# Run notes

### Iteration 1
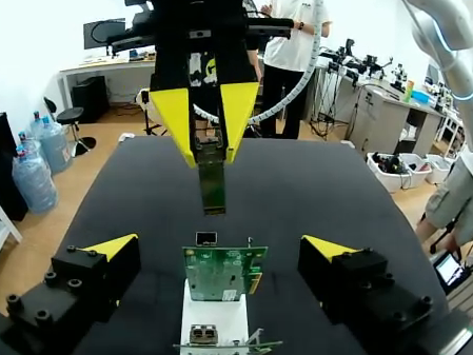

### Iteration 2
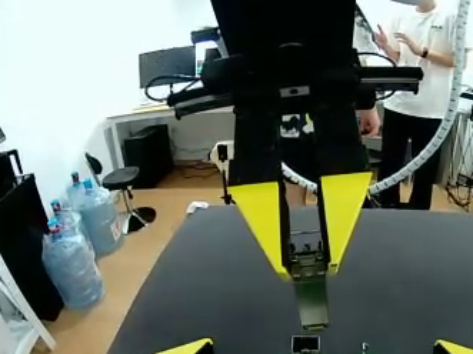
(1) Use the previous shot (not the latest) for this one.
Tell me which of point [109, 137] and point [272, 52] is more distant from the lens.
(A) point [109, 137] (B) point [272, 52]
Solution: A
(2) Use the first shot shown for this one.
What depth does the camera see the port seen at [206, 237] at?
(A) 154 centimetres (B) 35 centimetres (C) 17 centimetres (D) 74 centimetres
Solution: C
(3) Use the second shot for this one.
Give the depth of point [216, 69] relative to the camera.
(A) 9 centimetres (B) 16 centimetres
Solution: B
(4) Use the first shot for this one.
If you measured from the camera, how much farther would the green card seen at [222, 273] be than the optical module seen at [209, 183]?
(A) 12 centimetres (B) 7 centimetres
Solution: B
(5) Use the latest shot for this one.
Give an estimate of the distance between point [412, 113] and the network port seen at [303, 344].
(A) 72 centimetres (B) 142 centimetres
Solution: B
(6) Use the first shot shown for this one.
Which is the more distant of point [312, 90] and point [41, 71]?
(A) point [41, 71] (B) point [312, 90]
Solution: B
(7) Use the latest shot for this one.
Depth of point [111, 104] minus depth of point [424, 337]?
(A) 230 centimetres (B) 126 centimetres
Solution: A
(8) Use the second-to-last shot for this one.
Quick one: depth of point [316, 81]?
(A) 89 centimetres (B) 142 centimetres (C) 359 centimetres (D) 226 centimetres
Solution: D
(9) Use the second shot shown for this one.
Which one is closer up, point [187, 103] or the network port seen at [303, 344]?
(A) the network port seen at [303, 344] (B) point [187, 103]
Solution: A
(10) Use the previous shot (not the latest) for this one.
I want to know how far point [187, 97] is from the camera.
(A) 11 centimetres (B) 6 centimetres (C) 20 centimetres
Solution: A
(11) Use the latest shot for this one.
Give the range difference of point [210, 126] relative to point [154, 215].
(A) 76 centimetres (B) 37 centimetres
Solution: A
